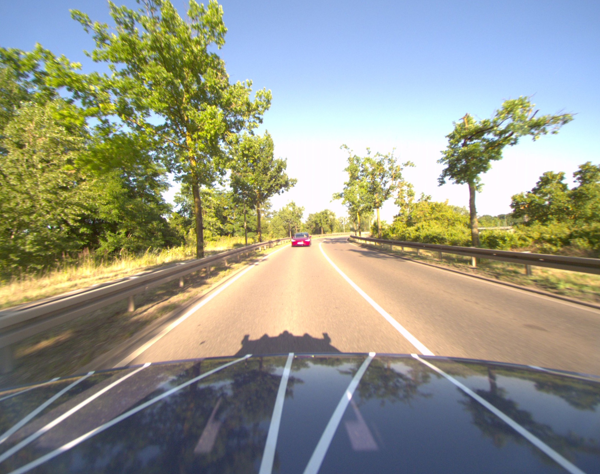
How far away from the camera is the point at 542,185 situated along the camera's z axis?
16285 millimetres

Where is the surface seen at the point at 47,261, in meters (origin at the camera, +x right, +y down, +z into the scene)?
(-10.82, 1.05, 9.85)

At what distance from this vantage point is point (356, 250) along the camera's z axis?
1970 cm

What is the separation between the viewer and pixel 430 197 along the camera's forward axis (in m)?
35.6

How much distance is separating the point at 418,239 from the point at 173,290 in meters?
19.8

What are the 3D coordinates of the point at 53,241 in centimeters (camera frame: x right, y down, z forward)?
(-1005, 17, 940)

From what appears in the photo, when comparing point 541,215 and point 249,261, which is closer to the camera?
point 249,261

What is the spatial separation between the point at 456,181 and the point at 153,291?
10404 mm

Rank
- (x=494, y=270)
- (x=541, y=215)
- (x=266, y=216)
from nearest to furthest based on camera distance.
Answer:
(x=494, y=270) < (x=541, y=215) < (x=266, y=216)

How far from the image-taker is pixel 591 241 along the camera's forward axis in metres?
8.88

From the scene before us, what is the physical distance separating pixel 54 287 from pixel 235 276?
647cm

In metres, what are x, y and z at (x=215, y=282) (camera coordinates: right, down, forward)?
(-2.74, 1.46, 7.65)

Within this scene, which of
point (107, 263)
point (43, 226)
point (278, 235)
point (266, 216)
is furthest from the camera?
point (266, 216)

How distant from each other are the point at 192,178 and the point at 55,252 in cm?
678

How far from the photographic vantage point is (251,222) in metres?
51.3

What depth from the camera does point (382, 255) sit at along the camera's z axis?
15.5 meters

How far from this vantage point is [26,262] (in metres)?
8.67

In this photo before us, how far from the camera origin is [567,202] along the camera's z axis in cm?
1426

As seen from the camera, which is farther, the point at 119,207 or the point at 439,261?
the point at 119,207

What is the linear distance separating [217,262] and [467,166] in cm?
996

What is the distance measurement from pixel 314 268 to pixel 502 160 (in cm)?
777

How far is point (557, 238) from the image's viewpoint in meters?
10.1

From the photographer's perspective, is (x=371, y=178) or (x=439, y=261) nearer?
(x=439, y=261)
